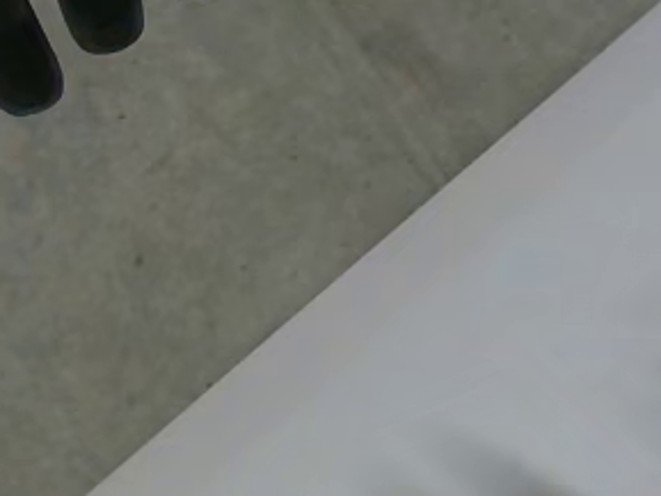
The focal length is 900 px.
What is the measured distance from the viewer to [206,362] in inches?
25.08

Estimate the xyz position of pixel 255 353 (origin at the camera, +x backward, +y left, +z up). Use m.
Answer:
(-0.635, 0.053, -0.075)

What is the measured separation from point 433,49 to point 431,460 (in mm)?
410

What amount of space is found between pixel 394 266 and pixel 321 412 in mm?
158

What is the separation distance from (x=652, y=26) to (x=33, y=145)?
445 mm

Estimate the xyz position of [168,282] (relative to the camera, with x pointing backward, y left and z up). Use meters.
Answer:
(-0.629, 0.112, -0.025)

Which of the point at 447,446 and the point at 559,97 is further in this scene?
the point at 559,97

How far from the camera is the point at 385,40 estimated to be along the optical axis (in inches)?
26.11

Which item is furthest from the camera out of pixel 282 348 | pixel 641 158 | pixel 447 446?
pixel 282 348

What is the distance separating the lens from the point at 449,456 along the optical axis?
0.330 meters

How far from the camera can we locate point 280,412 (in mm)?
491

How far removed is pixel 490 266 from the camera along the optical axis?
46.7cm

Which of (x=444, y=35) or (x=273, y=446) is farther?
(x=444, y=35)

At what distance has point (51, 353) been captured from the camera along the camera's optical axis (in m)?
0.610

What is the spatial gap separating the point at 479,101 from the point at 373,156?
94 mm

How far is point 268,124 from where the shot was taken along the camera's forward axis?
0.643 meters

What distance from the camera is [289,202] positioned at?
2.131ft

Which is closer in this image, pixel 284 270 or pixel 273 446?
pixel 273 446

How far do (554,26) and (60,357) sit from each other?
44.1 centimetres

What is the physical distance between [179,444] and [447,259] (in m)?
0.208

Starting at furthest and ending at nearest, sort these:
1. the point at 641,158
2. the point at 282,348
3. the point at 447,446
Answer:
the point at 282,348
the point at 641,158
the point at 447,446

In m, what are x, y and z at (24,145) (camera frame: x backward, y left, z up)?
(-0.600, 0.199, 0.066)

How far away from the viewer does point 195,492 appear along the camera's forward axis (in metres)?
0.475
